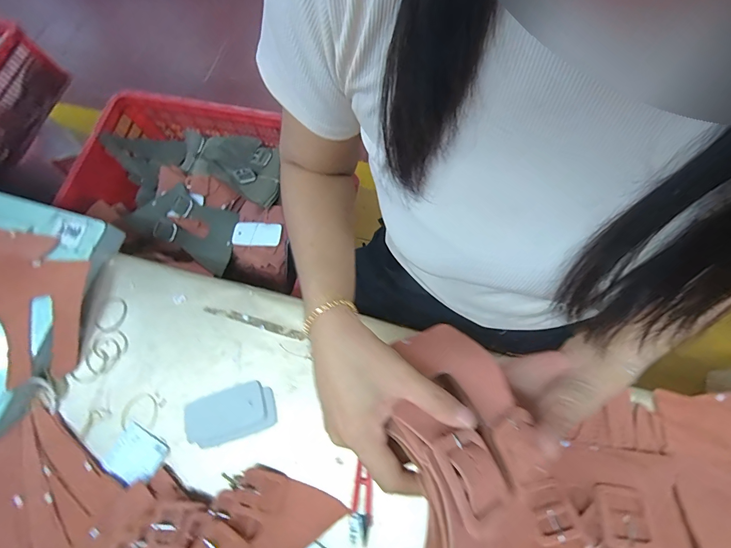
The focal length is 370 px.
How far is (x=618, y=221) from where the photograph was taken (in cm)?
21.0

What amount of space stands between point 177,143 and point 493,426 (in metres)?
1.014

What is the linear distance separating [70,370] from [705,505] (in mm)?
755

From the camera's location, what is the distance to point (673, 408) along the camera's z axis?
40.9 cm

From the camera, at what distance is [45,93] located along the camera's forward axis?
3.594 ft

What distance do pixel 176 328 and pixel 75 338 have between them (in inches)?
5.73

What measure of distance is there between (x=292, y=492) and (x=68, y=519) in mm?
259

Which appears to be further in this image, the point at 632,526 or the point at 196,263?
the point at 196,263

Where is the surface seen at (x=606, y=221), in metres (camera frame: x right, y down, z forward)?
(0.139, -0.030, 0.212)

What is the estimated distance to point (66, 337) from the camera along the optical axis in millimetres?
499

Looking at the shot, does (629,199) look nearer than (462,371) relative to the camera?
Yes

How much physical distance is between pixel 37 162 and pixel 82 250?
904 millimetres

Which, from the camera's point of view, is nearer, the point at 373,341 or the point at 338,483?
the point at 373,341

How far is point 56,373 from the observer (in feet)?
1.593

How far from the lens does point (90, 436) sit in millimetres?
460

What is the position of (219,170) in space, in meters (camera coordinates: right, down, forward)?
(-0.321, -0.227, 0.802)

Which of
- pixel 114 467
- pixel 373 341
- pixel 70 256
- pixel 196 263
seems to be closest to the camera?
pixel 373 341

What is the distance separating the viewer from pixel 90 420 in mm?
468

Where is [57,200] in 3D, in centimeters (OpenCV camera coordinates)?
(-67.9, -16.1, 80.3)

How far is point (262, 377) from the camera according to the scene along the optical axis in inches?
18.46

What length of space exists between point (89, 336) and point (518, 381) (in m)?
0.546

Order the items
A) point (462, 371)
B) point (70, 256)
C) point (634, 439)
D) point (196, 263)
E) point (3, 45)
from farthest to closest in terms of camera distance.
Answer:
point (3, 45)
point (196, 263)
point (70, 256)
point (634, 439)
point (462, 371)

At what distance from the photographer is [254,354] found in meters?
0.479
